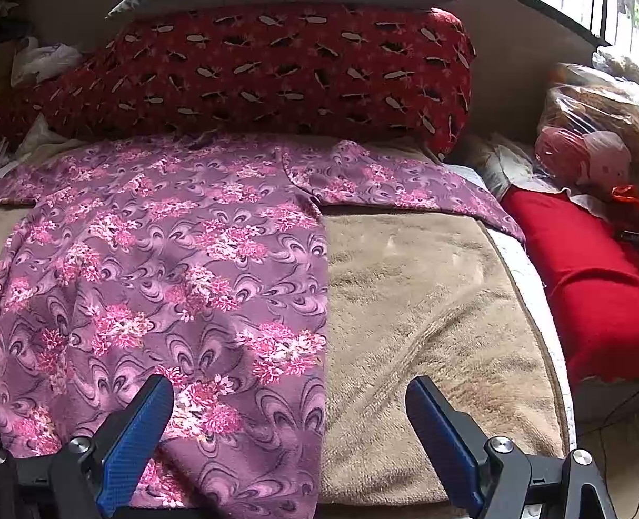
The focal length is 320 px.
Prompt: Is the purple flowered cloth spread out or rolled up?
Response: The purple flowered cloth is spread out over the bed.

Prompt: What's the distance from my viewpoint to the long red patterned pillow at (280, 69) (meters)? Number only.
Response: 0.532

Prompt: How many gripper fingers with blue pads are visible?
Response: Two fingers

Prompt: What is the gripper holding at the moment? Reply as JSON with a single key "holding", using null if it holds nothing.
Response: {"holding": null}

Prompt: Say which is more distant from the camera: the surface at (129, 166) or the surface at (178, 460).
Response: surface at (129, 166)

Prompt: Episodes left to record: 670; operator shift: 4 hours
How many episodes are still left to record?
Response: 670 episodes

